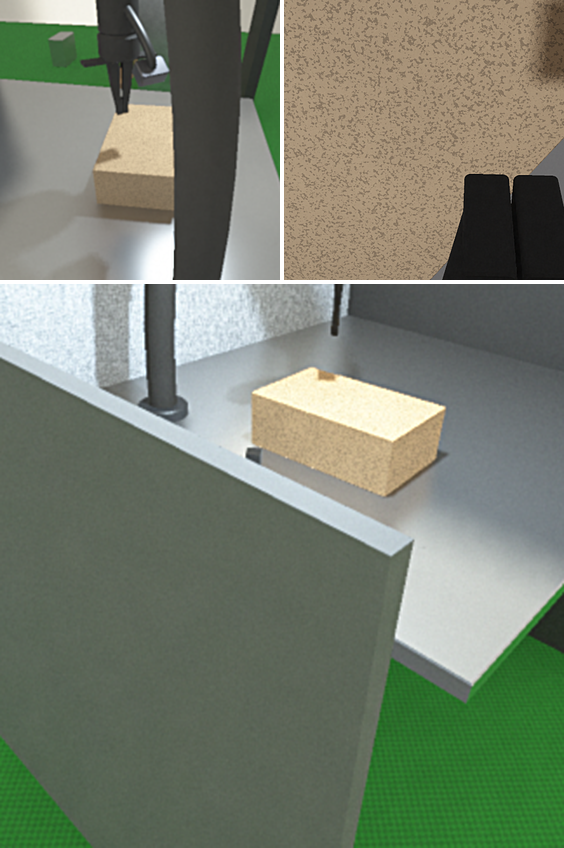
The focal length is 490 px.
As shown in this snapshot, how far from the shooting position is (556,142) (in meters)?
0.206

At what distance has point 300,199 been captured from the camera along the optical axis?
9.25 inches

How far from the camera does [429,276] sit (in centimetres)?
25.7

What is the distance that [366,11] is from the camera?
18.3cm

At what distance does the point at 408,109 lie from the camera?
0.204 meters

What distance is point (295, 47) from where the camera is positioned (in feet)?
0.633

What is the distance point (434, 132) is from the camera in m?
0.209

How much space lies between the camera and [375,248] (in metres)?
0.249
